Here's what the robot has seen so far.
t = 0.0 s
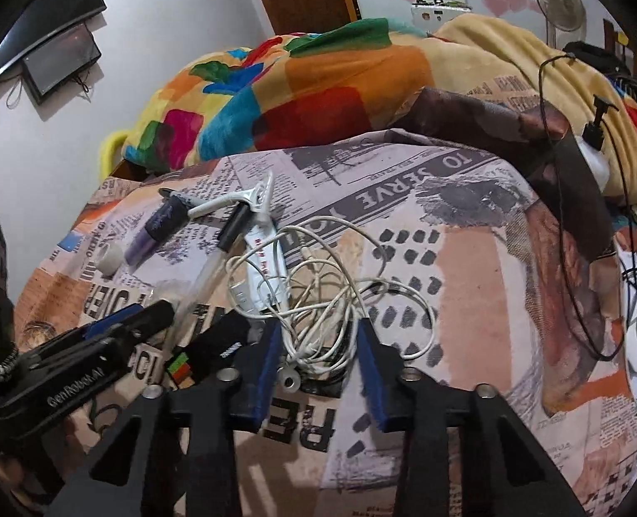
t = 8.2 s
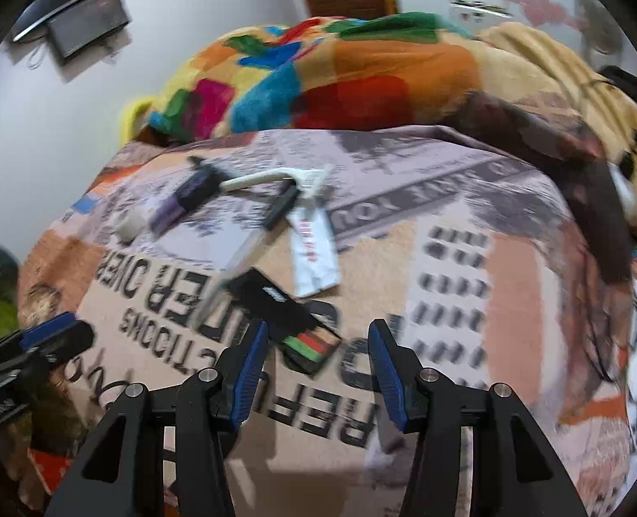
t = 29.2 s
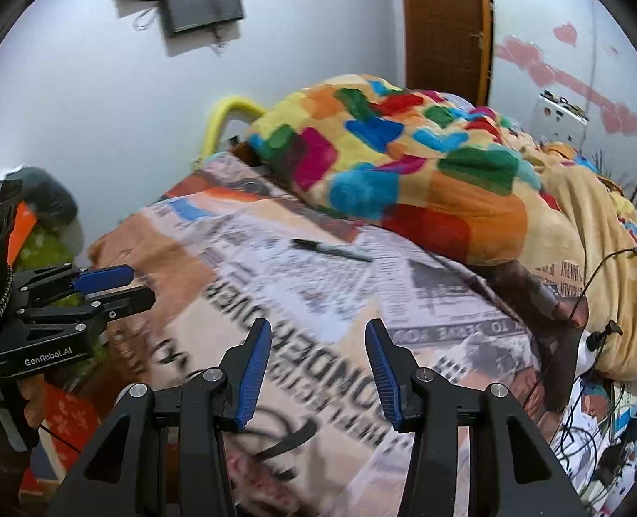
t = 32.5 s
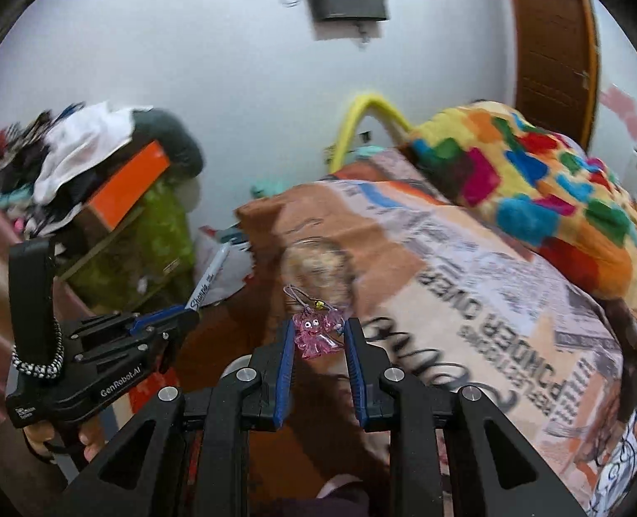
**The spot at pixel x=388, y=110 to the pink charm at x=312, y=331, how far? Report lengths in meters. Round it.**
about 1.46 meters

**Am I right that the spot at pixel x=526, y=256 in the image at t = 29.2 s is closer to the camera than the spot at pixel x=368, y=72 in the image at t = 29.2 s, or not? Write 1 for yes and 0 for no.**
1

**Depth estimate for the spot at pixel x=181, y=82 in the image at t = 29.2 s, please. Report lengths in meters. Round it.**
about 0.87 meters

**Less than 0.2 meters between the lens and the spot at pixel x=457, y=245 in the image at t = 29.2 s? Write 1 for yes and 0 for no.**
0

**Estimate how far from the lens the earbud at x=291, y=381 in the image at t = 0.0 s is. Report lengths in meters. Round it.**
about 0.12 meters

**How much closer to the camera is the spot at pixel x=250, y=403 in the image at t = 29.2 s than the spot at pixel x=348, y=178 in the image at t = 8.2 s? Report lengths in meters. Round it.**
0.12 meters

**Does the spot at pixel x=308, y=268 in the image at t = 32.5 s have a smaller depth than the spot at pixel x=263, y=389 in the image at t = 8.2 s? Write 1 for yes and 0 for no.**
0

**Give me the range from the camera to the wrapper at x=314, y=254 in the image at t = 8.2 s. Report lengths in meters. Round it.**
about 0.15 meters

